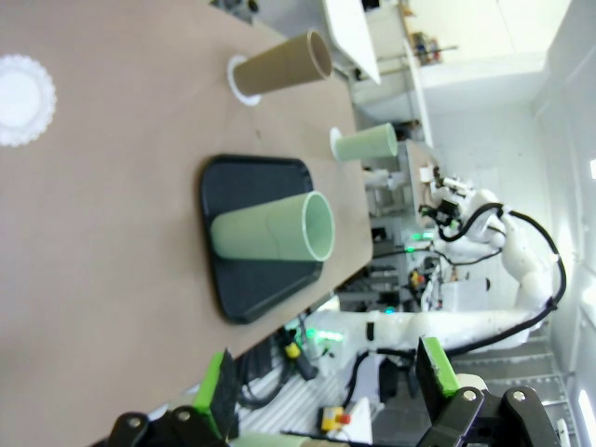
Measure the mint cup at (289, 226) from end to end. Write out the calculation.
True size ≈ 17.0 cm
Edges: (211, 226), (333, 226)
Size in pixels = 333 - 211 = 122 px
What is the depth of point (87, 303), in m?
0.300
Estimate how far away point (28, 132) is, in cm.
24.9
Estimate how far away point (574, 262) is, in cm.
326.2
